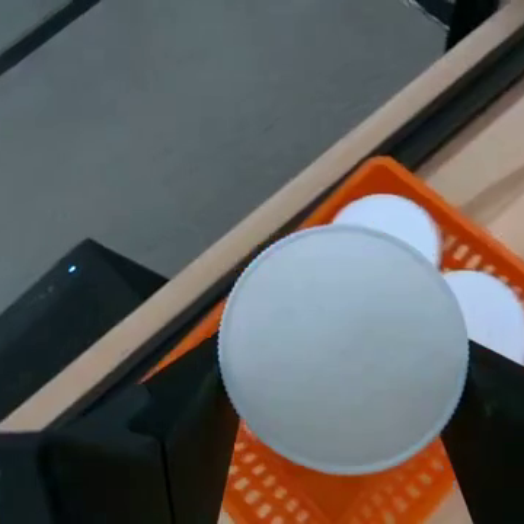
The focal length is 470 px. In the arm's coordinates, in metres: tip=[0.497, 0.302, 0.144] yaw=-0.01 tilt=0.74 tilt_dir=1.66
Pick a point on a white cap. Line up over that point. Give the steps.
White cap: at (345, 350)
Where the gripper would land: (339, 348)
Error right in the image ≈ 0.001 m
Error up in the image ≈ -0.007 m
Image right, in the arm's axes = (cos(yaw), sin(yaw)) = (cos(-0.01), sin(-0.01)) = (1.000, -0.010)
Image up, in the arm's axes = (-sin(yaw), cos(yaw)) = (0.010, 1.000)
Move = error right * image right + error up * image up = 0.001 * (1.000, -0.010) + (-0.007) * (0.010, 1.000) = (0.001, -0.007) m
New position = tip + move = (0.497, 0.302) + (0.001, -0.007) = (0.498, 0.295) m
Length of the move = sqrt(0.001^2 + (-0.007)^2) = 0.007 m
Lined up to begin with (within 0.02 m)? 0.007 < 0.02, so yes
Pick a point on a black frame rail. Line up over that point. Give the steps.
Black frame rail: at (411, 131)
Where the gripper would land: (339, 348)
Error right in the image ≈ 0.043 m
Error up in the image ≈ 0.140 m
Image right, in the arm's axes = (cos(yaw), sin(yaw)) = (cos(-0.01), sin(-0.01)) = (1.000, -0.010)
Image up, in the arm's axes = (-sin(yaw), cos(yaw)) = (0.010, 1.000)
Move = error right * image right + error up * image up = 0.043 * (1.000, -0.010) + 0.140 * (0.010, 1.000) = (0.044, 0.140) m
New position = tip + move = (0.497, 0.302) + (0.044, 0.140) = (0.541, 0.442) m
Length of the move = sqrt(0.044^2 + 0.140^2) = 0.147 m
Lined up to begin with (within 0.02 m)? 0.147 >= 0.02, so no
